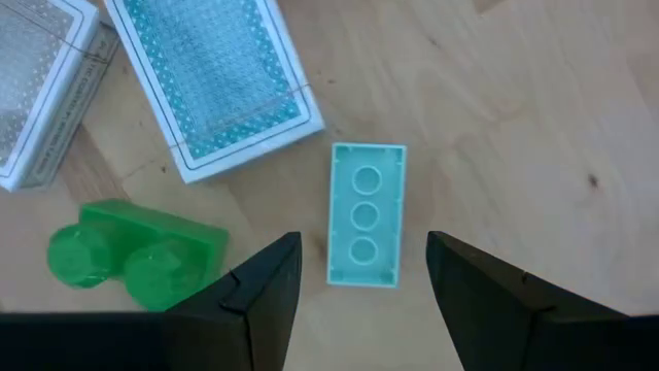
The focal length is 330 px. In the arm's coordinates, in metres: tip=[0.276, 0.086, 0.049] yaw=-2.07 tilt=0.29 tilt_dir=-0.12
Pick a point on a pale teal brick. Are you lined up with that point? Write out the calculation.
Pale teal brick: at (367, 212)
Spot straight below the gripper: (364, 225)
Gap right in the picture ~ 0.001 m
Gap up in the picture ~ 0.005 m
Picture right, in the arm's axes = (cos(yaw), sin(yaw)) = (cos(-2.07), sin(-2.07)) = (-0.479, -0.878)
Picture up, in the arm's axes = (-sin(yaw), cos(yaw)) = (0.878, -0.479)
Move = gap right * picture right + gap up * picture up = 0.001 * (-0.479, -0.878) + 0.005 * (0.878, -0.479) = (0.004, -0.003) m
Target = tip + move = (0.276, 0.086) + (0.004, -0.003) = (0.280, 0.083) m
Length of the move = sqrt(0.004**2 + (-0.003)**2) = 0.005 m
Lined up (within 0.02 m)? 0.005 < 0.02, so yes
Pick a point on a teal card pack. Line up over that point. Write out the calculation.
Teal card pack: at (210, 76)
Spot straight below the gripper: (364, 225)
Gap right in the picture ~ -0.064 m
Gap up in the picture ~ 0.061 m
Picture right, in the arm's axes = (cos(yaw), sin(yaw)) = (cos(-2.07), sin(-2.07)) = (-0.479, -0.878)
Picture up, in the arm's axes = (-sin(yaw), cos(yaw)) = (0.878, -0.479)
Move = gap right * picture right + gap up * picture up = -0.064 * (-0.479, -0.878) + 0.061 * (0.878, -0.479) = (0.084, 0.027) m
Target = tip + move = (0.276, 0.086) + (0.084, 0.027) = (0.360, 0.113) m
Length of the move = sqrt(0.084**2 + 0.027**2) = 0.088 m
Lined up before moving (within 0.02 m)? 0.088 >= 0.02, so no
